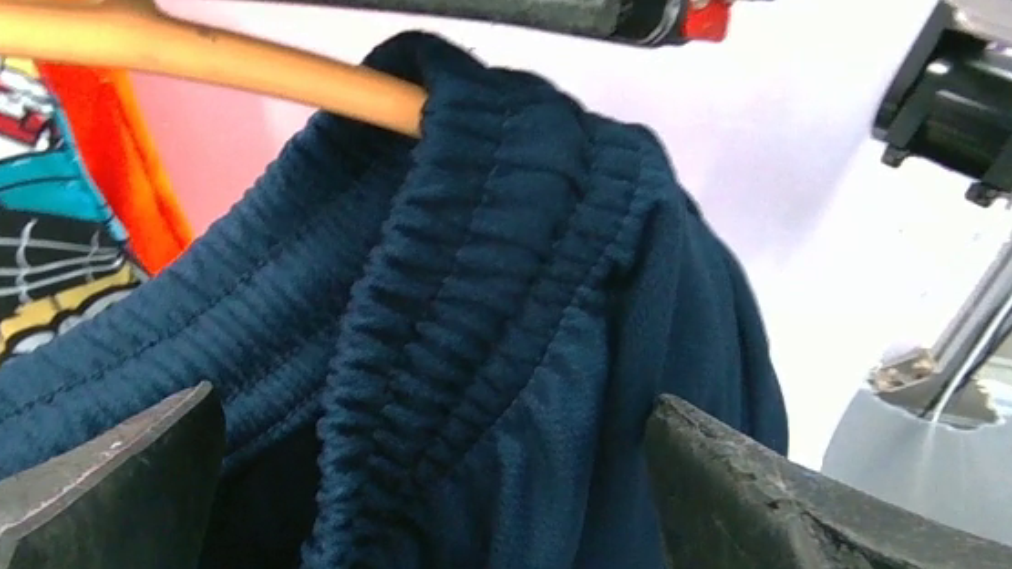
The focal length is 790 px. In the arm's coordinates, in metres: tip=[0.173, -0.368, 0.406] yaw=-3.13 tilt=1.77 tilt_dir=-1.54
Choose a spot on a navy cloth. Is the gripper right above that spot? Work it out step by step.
Navy cloth: at (440, 309)
Going straight down, the gripper lands at: (427, 411)
Error right in the picture ≈ 0.000 m
Error up in the picture ≈ -0.010 m (as if seen from straight overhead; perspective puts the point's pixel above the landing spot)
Picture right, in the arm's axes = (cos(yaw), sin(yaw)) = (cos(-3.13), sin(-3.13)) = (-1.000, -0.012)
Picture up, in the arm's axes = (-sin(yaw), cos(yaw)) = (0.012, -1.000)
Move = error right × picture right + error up × picture up = 0.000 × (-1.000, -0.012) + (-0.010) × (0.012, -1.000) = (0.000, 0.010) m
Goal = tip + move = (0.173, -0.368) + (0.000, 0.010) = (0.173, -0.358) m
Distance to move = √(0.000² + 0.010²) = 0.010 m
Lined up (within 0.02 m)? 0.010 < 0.02, so yes
